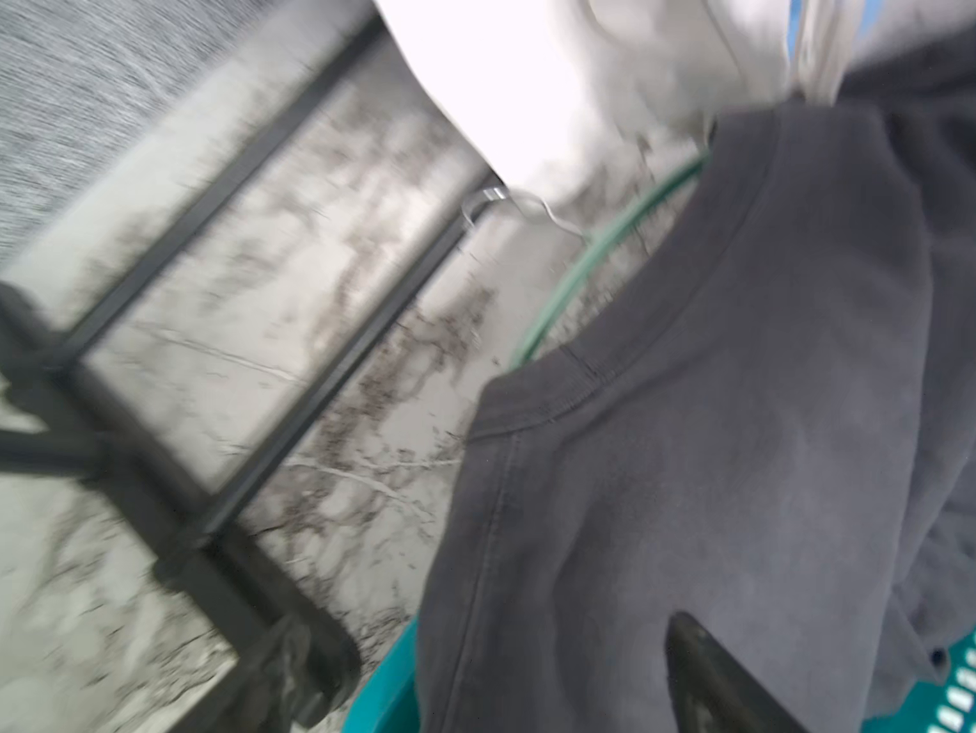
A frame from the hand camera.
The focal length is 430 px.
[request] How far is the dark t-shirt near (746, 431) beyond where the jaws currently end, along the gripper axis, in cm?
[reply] About 6.2 centimetres.
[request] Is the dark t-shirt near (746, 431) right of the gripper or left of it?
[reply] Right.
